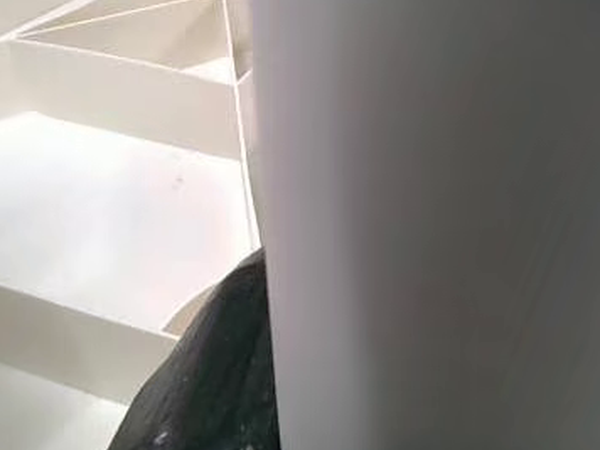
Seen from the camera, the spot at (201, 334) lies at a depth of seven centimetres.
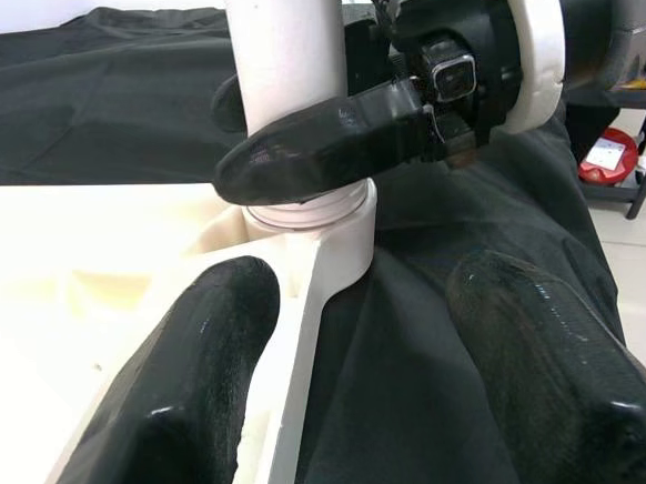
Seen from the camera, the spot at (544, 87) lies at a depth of thirteen centimetres.
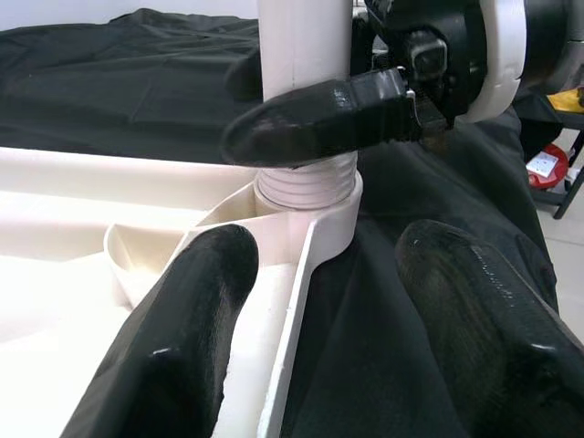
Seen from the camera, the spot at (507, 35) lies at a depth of twelve centimetres.
